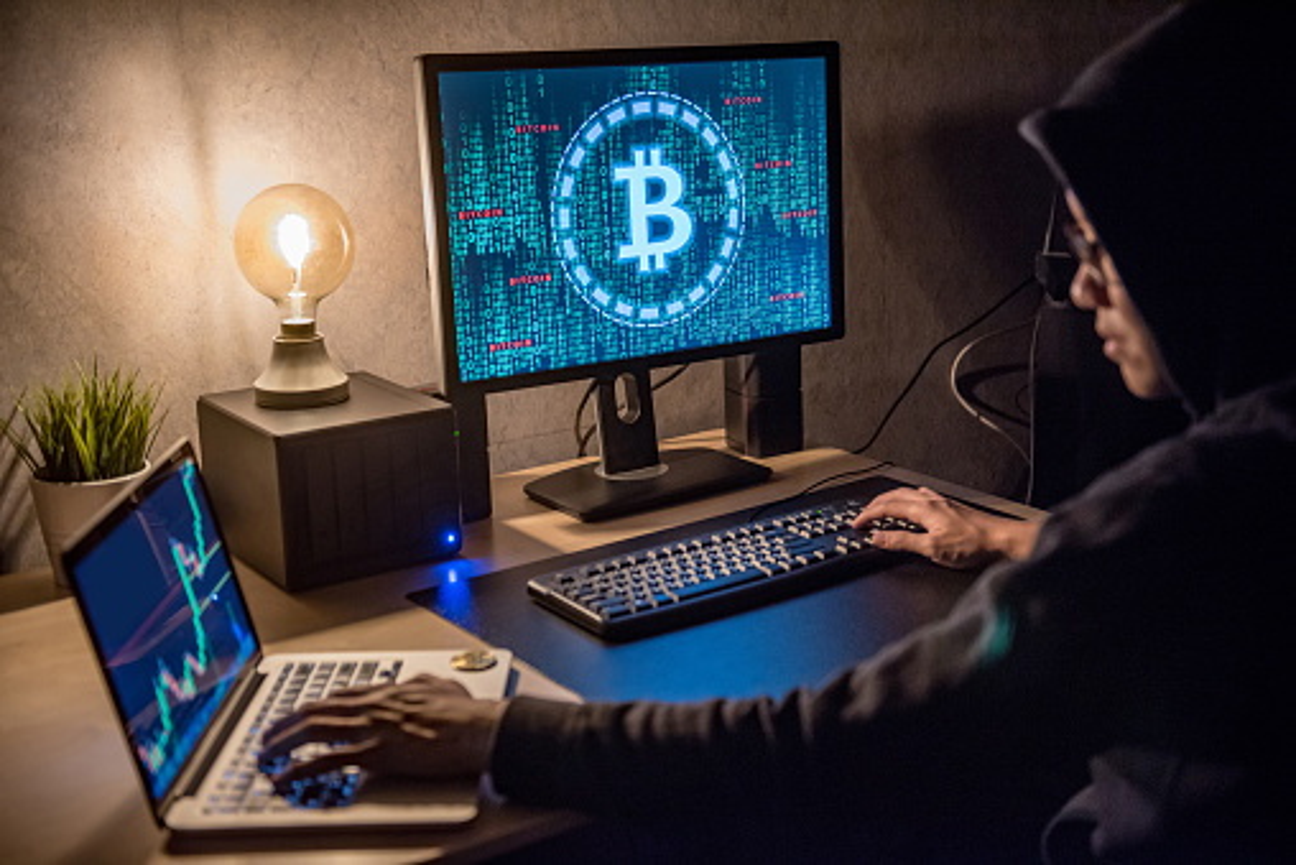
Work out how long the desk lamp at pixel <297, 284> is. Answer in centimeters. I make the desk lamp at pixel <297, 284> about 23cm.
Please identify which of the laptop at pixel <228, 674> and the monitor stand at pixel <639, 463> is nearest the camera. It looks like the laptop is nearer.
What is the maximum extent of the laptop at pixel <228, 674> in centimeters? Looks like 39cm.
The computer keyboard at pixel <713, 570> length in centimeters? Roughly 37cm at its longest.
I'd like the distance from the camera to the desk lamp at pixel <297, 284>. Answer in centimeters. Looks like 226cm.
